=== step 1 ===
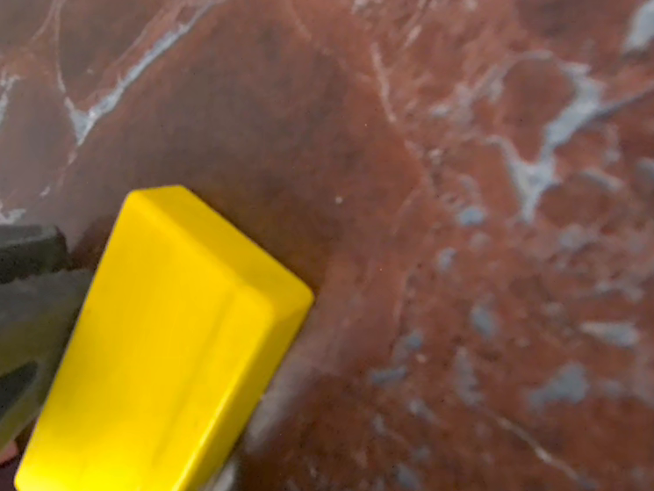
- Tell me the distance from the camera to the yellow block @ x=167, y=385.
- 8.6 cm, roughly.
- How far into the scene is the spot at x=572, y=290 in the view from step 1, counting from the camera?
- Its depth is about 7.7 cm.
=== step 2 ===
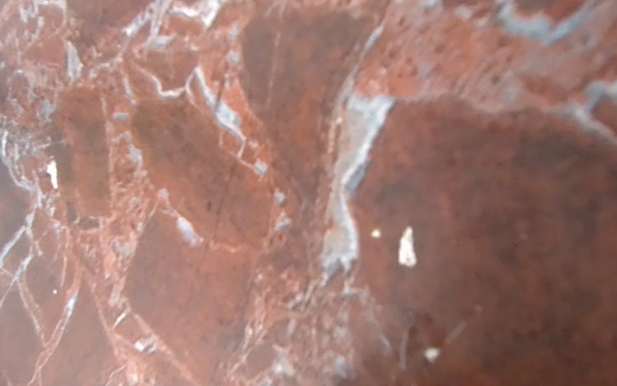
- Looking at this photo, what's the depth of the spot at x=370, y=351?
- 9.3 cm, roughly.
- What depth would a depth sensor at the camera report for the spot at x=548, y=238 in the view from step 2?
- It's about 7.3 cm away.
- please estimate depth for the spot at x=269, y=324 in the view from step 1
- Maybe 8.0 cm.
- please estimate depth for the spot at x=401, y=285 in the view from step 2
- Estimated at 8.8 cm.
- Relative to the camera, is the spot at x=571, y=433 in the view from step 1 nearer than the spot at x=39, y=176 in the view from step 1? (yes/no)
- Yes.
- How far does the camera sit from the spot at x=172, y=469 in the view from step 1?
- Looks like 8.7 cm.
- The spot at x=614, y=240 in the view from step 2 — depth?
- Looks like 6.9 cm.
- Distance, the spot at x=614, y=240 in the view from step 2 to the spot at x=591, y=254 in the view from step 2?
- It's about 0.3 cm.
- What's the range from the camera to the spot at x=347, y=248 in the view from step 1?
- Its depth is about 8.7 cm.
